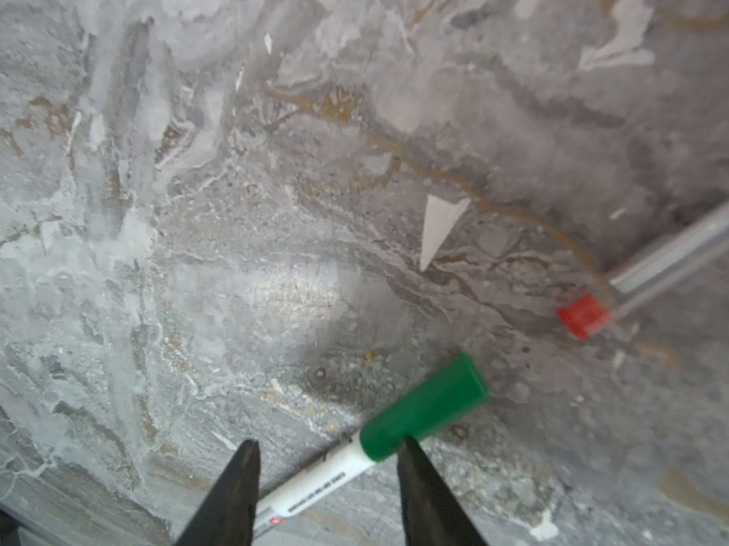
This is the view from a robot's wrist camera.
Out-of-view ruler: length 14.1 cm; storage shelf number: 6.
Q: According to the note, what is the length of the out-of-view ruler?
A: 14.1 cm
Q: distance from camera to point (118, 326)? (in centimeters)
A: 12.3 cm
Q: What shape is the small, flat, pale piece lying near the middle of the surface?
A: Roughly a narrow triangle
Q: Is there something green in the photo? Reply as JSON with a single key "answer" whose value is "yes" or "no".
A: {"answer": "yes"}
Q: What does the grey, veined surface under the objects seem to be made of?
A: It seems to be made of stone, or something patterned to look like it.
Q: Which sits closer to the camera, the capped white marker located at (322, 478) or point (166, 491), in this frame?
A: The capped white marker located at (322, 478)
